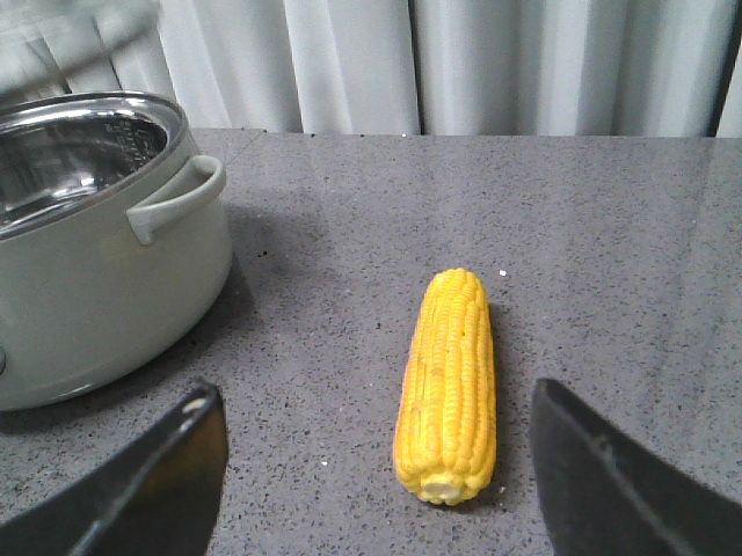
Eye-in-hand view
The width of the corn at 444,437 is 4.9 centimeters.
